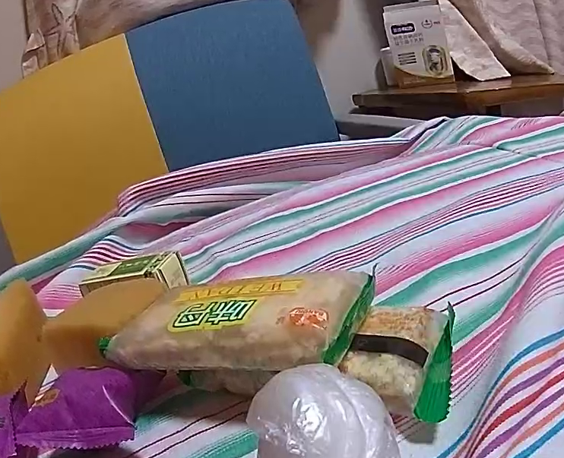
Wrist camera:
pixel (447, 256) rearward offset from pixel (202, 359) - 9 centimeters.
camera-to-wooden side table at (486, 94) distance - 86 centimeters.
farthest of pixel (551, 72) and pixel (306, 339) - Pixel (551, 72).
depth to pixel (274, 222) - 39 centimeters.
